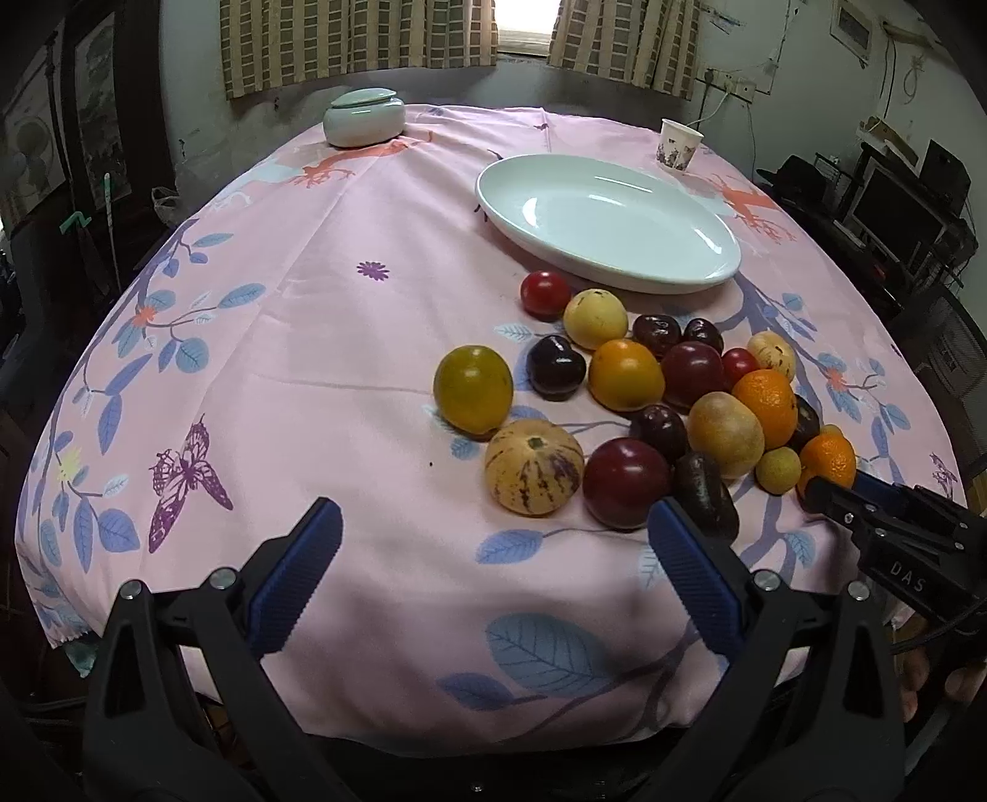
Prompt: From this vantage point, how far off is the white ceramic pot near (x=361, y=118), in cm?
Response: The white ceramic pot near (x=361, y=118) sits about 44.3 cm away.

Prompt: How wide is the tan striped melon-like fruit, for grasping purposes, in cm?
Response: I'd estimate 4.0 cm.

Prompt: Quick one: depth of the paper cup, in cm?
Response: Maybe 45.0 cm.

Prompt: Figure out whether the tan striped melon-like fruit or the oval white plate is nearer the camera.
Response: That would be the tan striped melon-like fruit.

